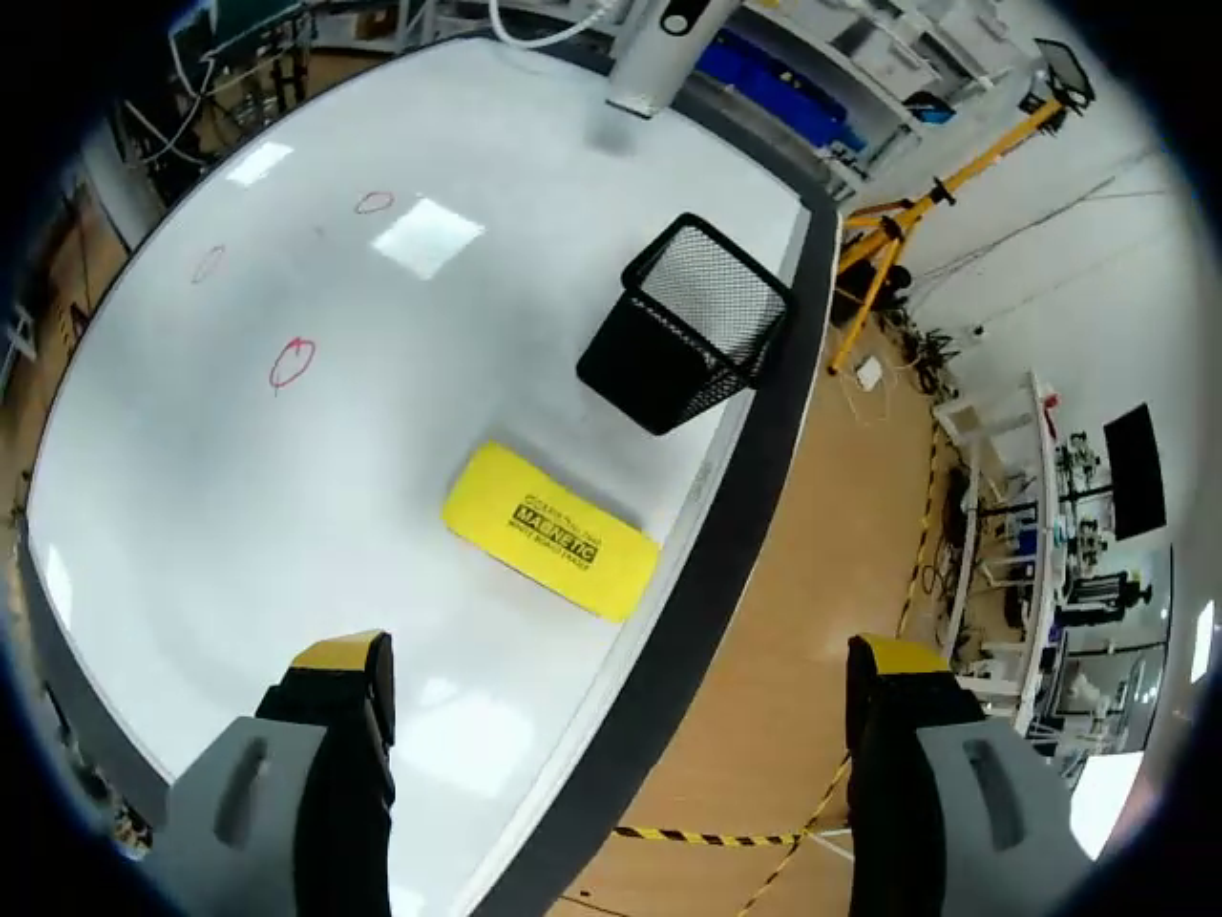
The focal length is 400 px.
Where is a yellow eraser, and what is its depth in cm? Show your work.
Position in the image: (506, 507)
Opposite edges: (461, 478), (642, 591)
Apparent size = sqrt((642 - 461)^2 + (591 - 478)^2) = 213 px
True size: about 10.8 cm
Depth = focal length * true size / apparent size = 400 * 10.8 / 213 = 20.3 cm
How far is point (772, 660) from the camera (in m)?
1.154
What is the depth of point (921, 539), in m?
1.565
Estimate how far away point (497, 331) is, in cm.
23.3
